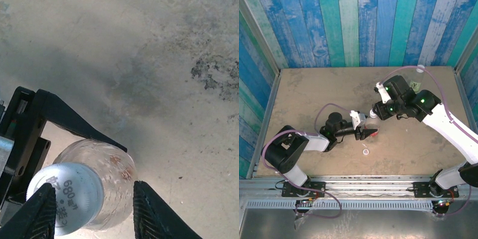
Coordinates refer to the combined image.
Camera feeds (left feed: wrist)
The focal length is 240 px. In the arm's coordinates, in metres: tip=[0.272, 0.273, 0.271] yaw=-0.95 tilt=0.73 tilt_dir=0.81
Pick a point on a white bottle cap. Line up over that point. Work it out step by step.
White bottle cap: pixel (74, 199)
Going straight down, the gripper lands at: (98, 193)
Error right in the image: about -0.009 m
Error up in the image: about -0.002 m
Image right, in the arm's axes = (cos(yaw), sin(yaw)) = (cos(-0.95), sin(-0.95)) = (0.582, -0.813)
Image up, in the arm's axes = (-sin(yaw), cos(yaw)) = (0.813, 0.582)
Move = error right * image right + error up * image up = -0.009 * (0.582, -0.813) + (-0.002) * (0.813, 0.582) = (-0.007, 0.006) m
New position = tip + move = (0.272, 0.273) + (-0.007, 0.006) = (0.265, 0.279) m
Length of the move = sqrt((-0.007)^2 + 0.006^2) = 0.009 m
Lined up to begin with (within 0.02 m)? 0.009 < 0.02, so yes
